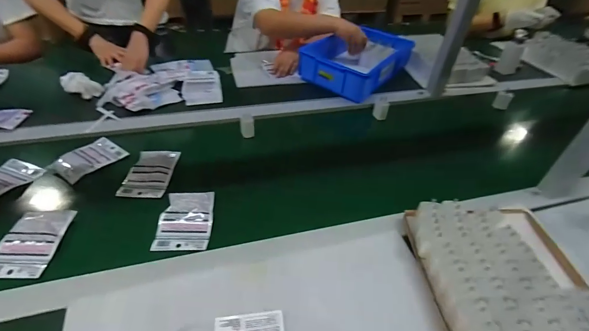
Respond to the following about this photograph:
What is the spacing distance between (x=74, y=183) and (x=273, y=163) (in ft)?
1.513

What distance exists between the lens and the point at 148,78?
94.0cm

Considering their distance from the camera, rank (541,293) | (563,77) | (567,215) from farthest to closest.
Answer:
(563,77) > (567,215) > (541,293)

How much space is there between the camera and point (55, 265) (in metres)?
0.528

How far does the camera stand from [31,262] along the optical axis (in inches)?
20.55

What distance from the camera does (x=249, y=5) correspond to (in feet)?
3.600

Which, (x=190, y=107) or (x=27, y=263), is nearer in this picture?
(x=27, y=263)

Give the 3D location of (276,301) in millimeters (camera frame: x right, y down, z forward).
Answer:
(-28, 205, 481)

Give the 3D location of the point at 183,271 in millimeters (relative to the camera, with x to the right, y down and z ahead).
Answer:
(-172, 165, 495)

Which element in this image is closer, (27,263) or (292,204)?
(27,263)

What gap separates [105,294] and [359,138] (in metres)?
0.647

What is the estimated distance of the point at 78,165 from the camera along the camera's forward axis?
67.2cm

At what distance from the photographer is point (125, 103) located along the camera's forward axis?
2.732 ft

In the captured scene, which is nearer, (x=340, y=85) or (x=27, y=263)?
(x=27, y=263)

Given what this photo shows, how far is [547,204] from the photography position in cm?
68.8

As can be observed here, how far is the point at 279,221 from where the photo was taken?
34.51 inches

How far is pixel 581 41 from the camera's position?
128.1 cm

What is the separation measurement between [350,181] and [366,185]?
0.044m

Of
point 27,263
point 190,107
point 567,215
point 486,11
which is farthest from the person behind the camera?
point 486,11

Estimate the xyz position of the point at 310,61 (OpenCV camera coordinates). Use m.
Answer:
(0.047, -0.312, 0.952)

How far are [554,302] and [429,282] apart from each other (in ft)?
0.523

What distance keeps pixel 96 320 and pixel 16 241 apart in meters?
0.239

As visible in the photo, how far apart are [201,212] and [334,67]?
0.565 m
